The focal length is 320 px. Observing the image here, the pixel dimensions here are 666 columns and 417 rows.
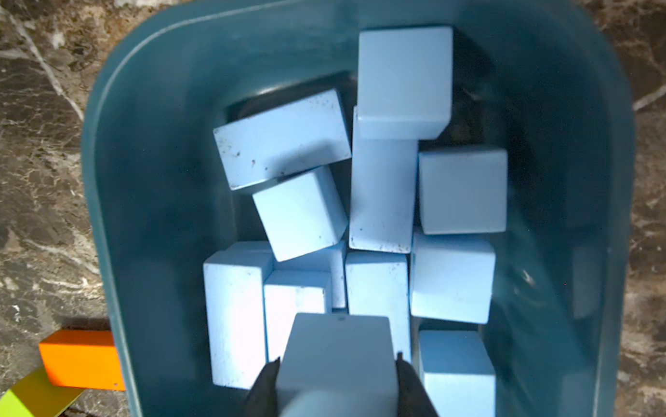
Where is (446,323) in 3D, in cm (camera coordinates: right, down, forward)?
(5.8, 5.4, 16.9)

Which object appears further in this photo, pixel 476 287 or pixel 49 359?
pixel 49 359

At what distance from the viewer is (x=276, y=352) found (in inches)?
6.09

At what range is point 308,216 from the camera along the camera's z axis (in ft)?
0.45

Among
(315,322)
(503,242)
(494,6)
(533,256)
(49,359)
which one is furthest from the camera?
(49,359)

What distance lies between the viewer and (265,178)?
150mm

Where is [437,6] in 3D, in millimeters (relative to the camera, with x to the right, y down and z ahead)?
(30, -54, 90)

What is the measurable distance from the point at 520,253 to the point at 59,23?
0.25m

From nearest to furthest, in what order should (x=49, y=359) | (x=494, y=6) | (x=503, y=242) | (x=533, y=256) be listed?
(x=494, y=6) → (x=533, y=256) → (x=503, y=242) → (x=49, y=359)

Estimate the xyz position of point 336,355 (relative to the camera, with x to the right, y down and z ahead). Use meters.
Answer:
(0.001, 0.038, 0.091)

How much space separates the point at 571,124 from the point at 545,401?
9.8cm

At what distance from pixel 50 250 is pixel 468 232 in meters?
0.24

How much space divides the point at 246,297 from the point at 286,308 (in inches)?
0.73

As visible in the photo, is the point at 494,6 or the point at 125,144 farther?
the point at 125,144

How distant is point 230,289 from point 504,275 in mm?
126

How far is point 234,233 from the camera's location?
0.17 m

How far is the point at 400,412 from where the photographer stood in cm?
7.8

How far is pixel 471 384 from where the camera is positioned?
0.469 ft

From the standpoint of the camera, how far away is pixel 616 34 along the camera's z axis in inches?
5.09

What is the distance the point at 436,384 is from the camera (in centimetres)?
14.6

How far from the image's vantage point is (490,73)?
12.4 cm

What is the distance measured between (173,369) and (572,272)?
0.516 feet

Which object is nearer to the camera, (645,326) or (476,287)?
(476,287)
